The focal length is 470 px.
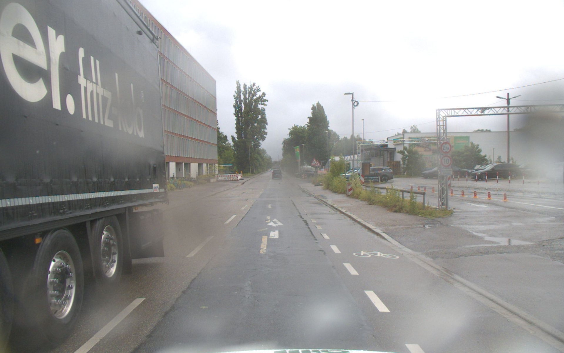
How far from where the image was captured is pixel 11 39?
3490 millimetres

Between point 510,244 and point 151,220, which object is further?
point 510,244

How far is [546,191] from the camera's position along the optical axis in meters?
23.8

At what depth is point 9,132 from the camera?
10.9 ft

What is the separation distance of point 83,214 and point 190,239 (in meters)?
5.77

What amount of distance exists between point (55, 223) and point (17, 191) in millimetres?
669

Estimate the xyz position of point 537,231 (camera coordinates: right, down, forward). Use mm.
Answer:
(5833, 1285, 11036)

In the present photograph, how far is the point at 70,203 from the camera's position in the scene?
4.15 metres

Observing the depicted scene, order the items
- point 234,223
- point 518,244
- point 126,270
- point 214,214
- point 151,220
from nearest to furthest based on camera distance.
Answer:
point 126,270
point 151,220
point 518,244
point 234,223
point 214,214

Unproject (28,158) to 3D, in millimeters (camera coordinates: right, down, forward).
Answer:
(-1911, -106, 3508)

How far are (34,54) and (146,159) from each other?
10.1 ft

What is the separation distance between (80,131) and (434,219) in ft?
38.2

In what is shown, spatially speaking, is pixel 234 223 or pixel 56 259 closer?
pixel 56 259

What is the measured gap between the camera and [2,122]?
326 centimetres

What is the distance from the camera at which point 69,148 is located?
437cm

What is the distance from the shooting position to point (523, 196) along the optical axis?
21.2 meters

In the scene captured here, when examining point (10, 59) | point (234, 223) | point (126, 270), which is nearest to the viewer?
point (10, 59)

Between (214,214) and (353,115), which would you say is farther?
(353,115)

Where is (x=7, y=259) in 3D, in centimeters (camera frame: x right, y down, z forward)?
(-173, 51, 293)

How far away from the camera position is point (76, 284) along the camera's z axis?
461 centimetres

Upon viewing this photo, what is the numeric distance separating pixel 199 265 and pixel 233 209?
12093 mm

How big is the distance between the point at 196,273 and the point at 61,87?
3.53m

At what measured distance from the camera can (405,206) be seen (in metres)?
17.5
